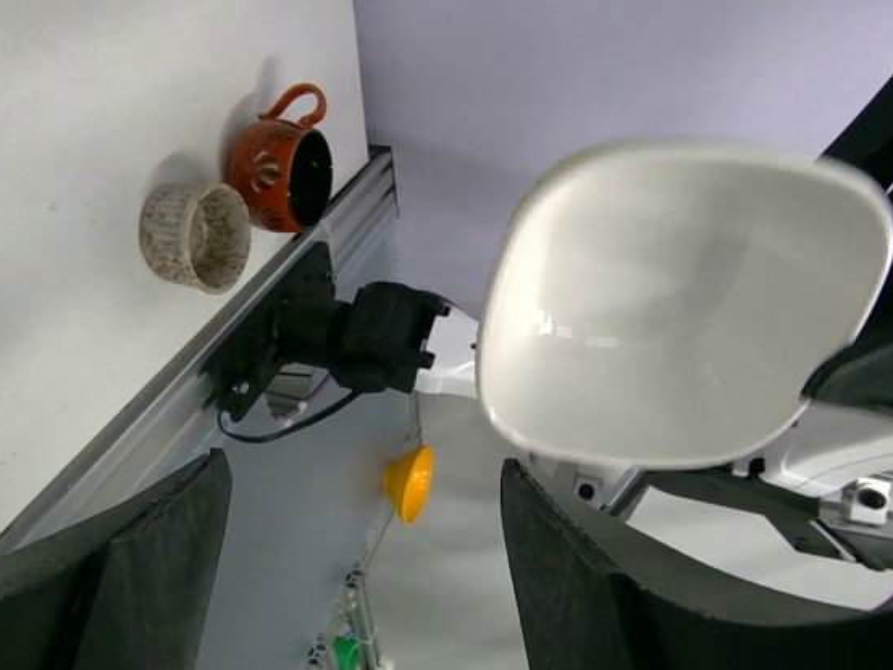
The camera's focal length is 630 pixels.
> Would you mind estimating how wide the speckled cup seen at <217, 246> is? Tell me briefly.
Somewhere near 3.0 inches.
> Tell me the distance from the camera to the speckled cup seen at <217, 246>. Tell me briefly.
17.9 inches.
